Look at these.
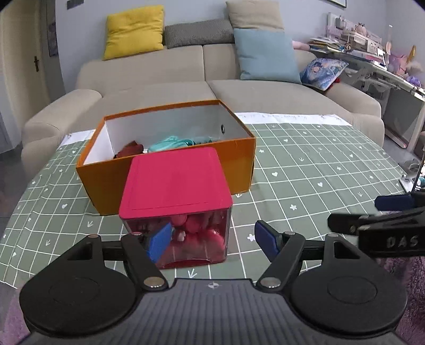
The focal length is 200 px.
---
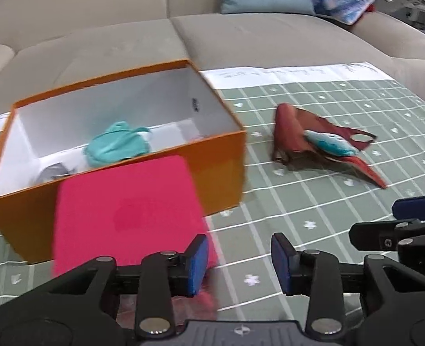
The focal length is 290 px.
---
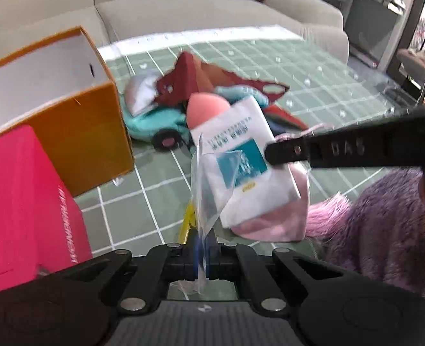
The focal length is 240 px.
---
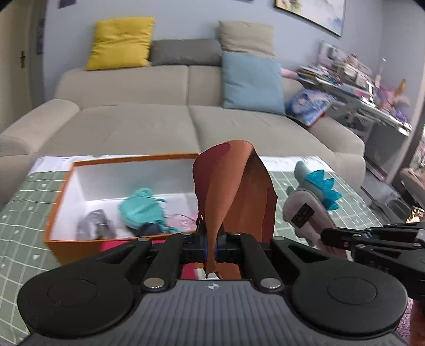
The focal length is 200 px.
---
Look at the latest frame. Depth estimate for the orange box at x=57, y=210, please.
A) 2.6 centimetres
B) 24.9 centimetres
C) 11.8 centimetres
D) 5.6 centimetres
B)
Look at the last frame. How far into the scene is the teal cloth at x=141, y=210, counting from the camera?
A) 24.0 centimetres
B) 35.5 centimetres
B)
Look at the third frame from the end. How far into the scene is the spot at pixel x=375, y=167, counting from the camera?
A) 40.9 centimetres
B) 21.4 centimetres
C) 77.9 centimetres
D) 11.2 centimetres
A)
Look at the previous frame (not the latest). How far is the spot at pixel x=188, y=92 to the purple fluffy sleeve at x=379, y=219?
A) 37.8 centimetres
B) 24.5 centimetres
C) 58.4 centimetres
B)
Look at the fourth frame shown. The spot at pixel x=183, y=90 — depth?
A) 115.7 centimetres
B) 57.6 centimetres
A)
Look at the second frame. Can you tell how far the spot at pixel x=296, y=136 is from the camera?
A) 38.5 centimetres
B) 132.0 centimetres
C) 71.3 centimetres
A)
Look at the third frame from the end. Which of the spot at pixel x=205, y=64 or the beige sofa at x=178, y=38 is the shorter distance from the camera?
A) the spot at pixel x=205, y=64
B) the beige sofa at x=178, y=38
A)
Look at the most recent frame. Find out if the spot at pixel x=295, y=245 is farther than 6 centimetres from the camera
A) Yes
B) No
A)
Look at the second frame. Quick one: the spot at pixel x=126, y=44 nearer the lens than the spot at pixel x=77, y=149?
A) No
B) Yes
A)
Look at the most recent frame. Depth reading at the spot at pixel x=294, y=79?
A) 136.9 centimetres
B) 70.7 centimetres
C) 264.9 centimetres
A)
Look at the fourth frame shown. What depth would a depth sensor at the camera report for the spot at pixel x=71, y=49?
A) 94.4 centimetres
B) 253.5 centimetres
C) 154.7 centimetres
A)
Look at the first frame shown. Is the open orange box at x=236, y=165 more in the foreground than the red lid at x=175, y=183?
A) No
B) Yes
A)
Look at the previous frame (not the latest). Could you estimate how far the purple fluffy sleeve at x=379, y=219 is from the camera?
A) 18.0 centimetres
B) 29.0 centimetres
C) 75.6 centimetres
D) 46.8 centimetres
A)
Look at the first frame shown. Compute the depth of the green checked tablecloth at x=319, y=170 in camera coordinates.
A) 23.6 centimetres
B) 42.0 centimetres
B)
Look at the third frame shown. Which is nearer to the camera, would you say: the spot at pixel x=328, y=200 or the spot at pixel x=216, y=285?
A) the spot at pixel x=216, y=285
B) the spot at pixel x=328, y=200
A)
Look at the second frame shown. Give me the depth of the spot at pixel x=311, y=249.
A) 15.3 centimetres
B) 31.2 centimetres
B)
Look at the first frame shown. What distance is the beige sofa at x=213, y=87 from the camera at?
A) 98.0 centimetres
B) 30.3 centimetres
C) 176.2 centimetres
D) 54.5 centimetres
A)
